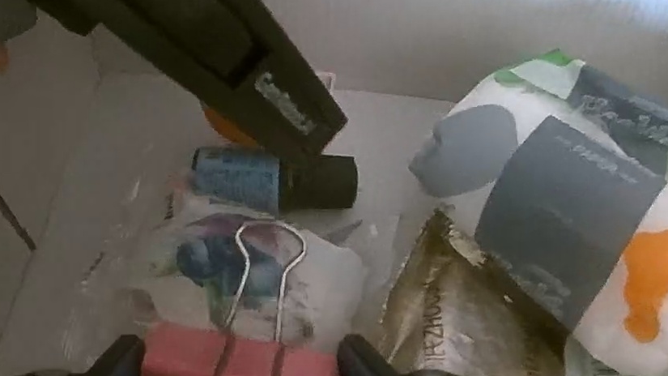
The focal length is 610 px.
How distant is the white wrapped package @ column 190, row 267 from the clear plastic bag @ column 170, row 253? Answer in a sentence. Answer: They're about 0.8 cm apart.
